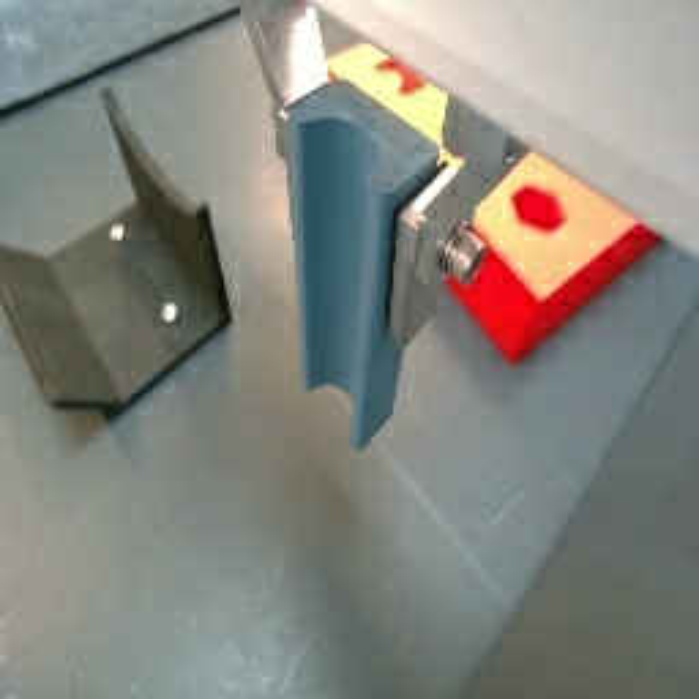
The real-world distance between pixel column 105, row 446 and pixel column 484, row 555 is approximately 0.216 m.
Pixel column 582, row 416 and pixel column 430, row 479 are 0.103 m apart.
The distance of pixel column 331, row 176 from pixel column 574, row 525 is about 0.189 m.
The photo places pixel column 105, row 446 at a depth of 0.244 m.
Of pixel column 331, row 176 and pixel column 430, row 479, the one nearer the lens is pixel column 331, row 176.
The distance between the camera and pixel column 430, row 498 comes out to 0.235 m.
